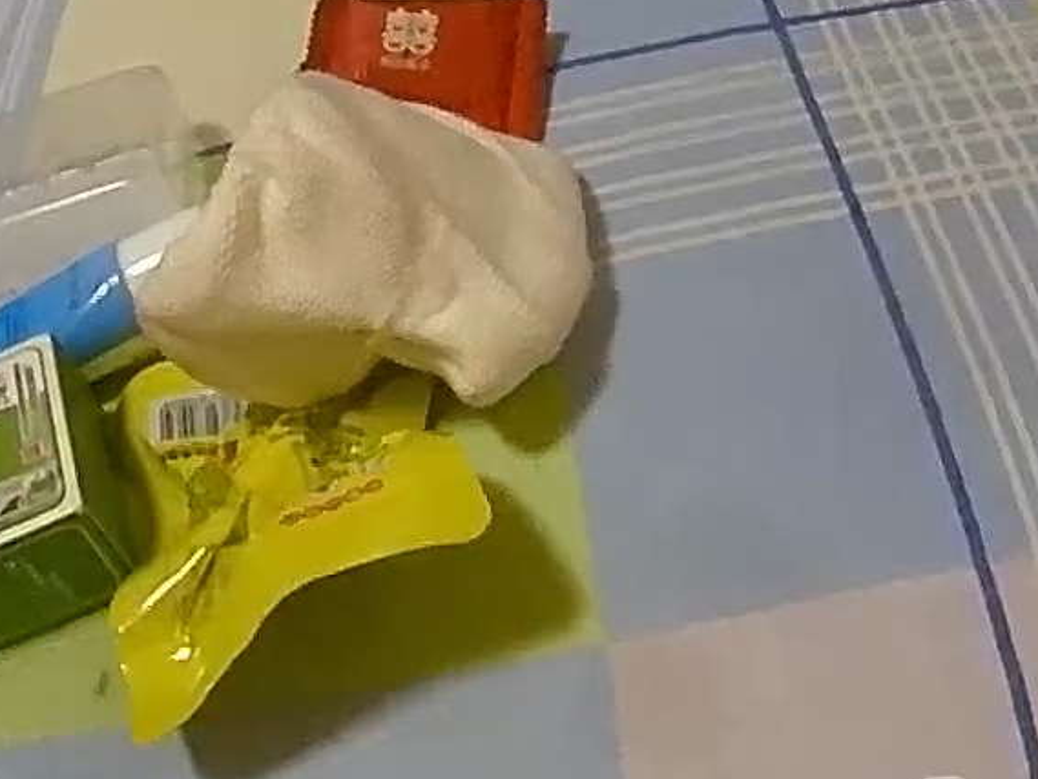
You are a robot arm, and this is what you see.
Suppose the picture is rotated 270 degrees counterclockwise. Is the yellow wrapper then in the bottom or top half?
top

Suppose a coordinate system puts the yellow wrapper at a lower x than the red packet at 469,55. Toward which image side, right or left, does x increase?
right

